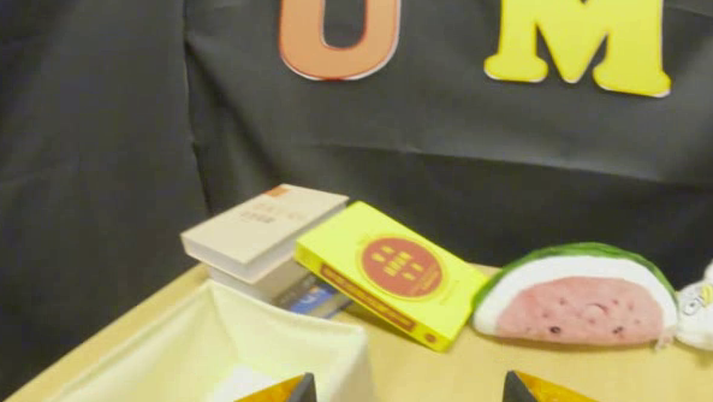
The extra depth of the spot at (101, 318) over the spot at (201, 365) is 19 in.
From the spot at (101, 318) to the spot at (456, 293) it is 38 in.
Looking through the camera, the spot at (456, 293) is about 21 in away.
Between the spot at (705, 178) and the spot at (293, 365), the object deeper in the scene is the spot at (705, 178).
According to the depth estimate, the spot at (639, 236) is 25 in from the camera.
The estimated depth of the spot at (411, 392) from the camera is 16 in.
